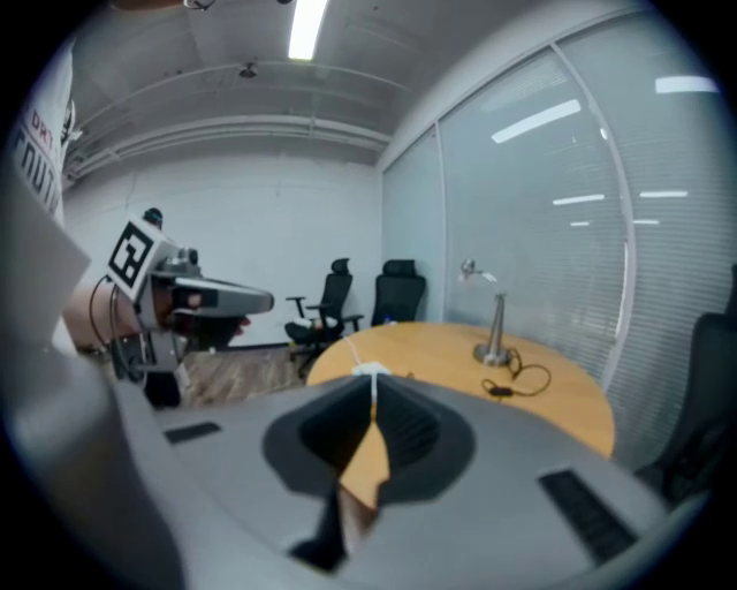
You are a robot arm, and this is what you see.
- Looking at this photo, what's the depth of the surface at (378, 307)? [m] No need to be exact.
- I'd estimate 1.69 m.
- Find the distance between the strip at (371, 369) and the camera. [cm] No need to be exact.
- 49 cm, roughly.
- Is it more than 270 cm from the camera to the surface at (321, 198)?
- No
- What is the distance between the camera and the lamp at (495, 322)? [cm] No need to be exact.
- The depth is 54 cm.
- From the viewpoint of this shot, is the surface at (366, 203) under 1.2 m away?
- No
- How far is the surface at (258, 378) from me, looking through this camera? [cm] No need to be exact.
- Maybe 141 cm.
